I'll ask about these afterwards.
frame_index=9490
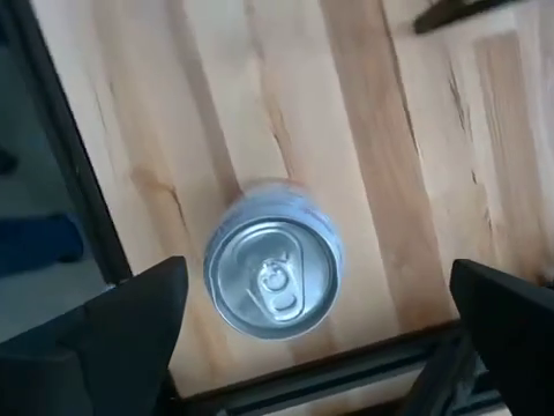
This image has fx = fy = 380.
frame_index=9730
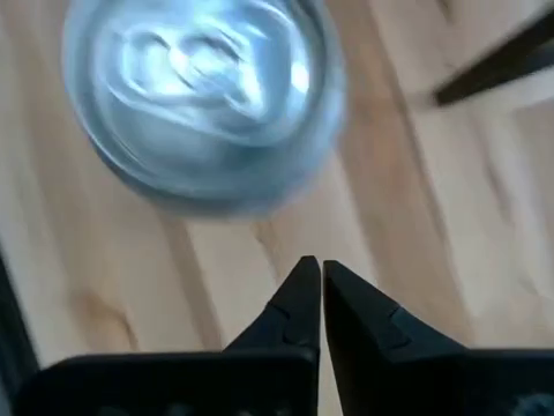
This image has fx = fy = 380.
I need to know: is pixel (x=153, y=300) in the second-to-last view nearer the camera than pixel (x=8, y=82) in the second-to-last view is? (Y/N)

Y.

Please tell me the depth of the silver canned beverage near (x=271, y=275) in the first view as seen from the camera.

The depth of the silver canned beverage near (x=271, y=275) in the first view is 6.1 in.

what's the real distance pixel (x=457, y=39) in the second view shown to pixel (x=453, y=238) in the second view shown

Pixel (x=457, y=39) in the second view shown and pixel (x=453, y=238) in the second view shown sit about 4.3 in from each other.

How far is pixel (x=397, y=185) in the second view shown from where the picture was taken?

Pixel (x=397, y=185) in the second view shown lies at roughly 7.9 in from the camera.

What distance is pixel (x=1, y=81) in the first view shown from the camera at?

From where the picture was taken, pixel (x=1, y=81) in the first view shown is about 37.4 in away.

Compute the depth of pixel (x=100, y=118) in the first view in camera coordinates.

Seen from the camera, pixel (x=100, y=118) in the first view lies at a depth of 10.2 in.

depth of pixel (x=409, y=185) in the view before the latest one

Pixel (x=409, y=185) in the view before the latest one sits 10.7 in from the camera.

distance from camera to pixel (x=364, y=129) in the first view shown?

Along the camera's viewing axis, pixel (x=364, y=129) in the first view shown is 10.4 in out.

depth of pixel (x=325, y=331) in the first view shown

The depth of pixel (x=325, y=331) in the first view shown is 11.4 in.

